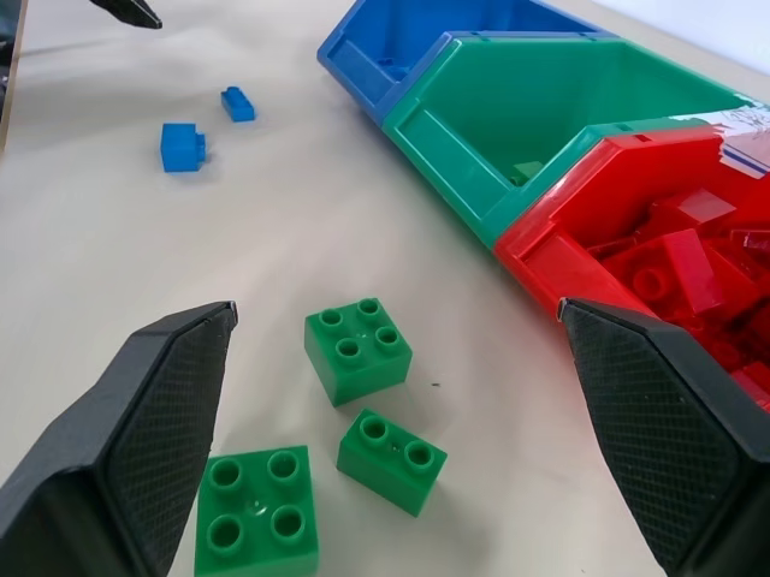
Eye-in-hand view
Prompt: How far away does the blue block near (183, 147) sit from the point where this was shot?
(a) 162 mm
(b) 265 mm
Response: b

Prompt: How far away does the green block near (258, 531) sit from the point where this was shot?
(a) 123 mm
(b) 1242 mm
(c) 266 mm
(d) 575 mm
Response: a

Prompt: Distance between the green block near (258, 531) and the blue block near (183, 147) please
(a) 215 mm
(b) 116 mm
Response: a

